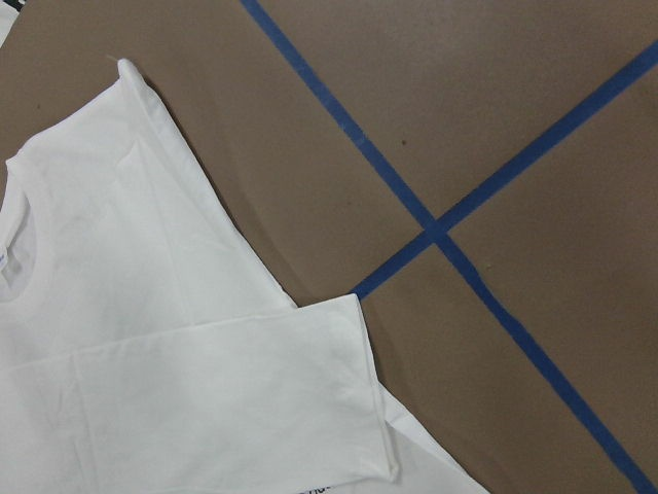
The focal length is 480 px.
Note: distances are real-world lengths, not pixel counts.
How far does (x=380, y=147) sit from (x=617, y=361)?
0.189 m

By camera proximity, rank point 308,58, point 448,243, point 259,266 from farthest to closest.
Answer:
point 259,266 → point 308,58 → point 448,243

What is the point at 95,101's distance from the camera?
41.1 cm

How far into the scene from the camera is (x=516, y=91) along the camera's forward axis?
0.278m

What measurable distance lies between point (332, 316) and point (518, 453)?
0.144 m

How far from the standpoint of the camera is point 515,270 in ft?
0.937

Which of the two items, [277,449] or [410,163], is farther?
[277,449]

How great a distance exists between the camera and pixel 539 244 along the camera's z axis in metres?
0.279

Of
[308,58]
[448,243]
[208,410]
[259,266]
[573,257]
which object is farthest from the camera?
[208,410]

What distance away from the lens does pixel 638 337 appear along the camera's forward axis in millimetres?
262

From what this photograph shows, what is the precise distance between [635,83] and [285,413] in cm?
30.8

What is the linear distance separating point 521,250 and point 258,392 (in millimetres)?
216

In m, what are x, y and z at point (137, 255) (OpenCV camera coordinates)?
(-0.164, 0.009, 0.403)

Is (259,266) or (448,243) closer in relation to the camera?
(448,243)

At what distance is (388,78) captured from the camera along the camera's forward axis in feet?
1.011

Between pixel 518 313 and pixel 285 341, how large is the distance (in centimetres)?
16.1

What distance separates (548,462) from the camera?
0.287 m

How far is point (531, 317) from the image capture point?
284 millimetres

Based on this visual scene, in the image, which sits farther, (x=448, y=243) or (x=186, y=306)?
(x=186, y=306)

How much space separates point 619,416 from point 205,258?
29.4 cm

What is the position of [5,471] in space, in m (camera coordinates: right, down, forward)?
(-0.347, 0.242, 0.505)

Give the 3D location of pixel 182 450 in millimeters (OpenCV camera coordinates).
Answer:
(-124, 172, 400)

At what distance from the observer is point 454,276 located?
11.85 inches
